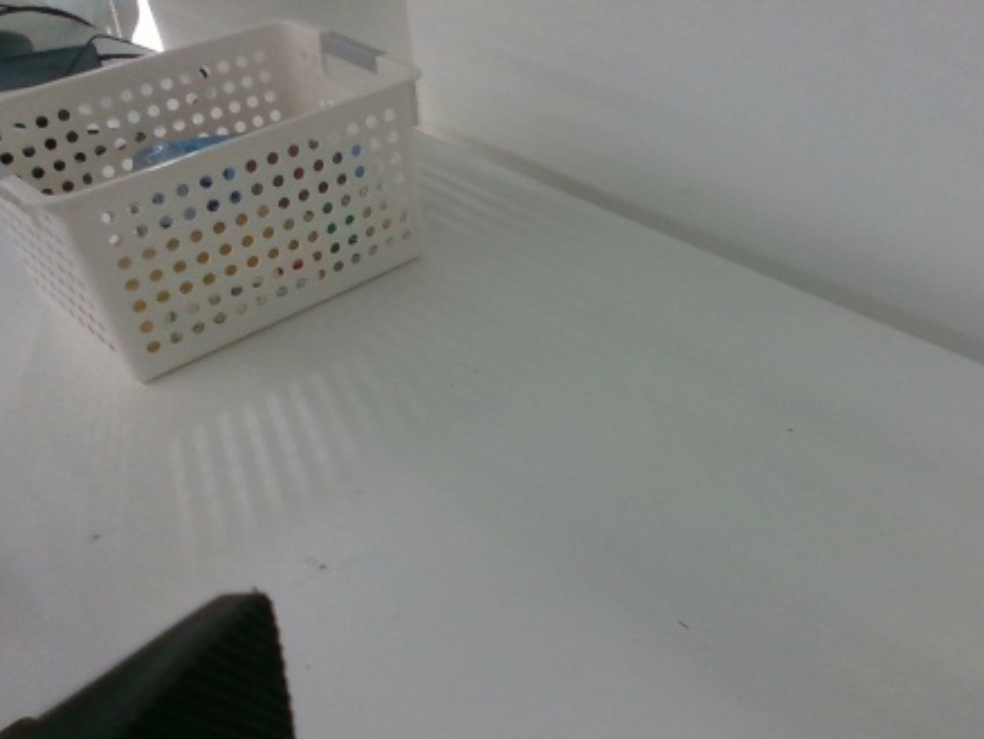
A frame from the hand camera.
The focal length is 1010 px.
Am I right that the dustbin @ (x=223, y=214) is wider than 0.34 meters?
Nope
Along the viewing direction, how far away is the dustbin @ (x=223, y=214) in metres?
About 0.637 meters
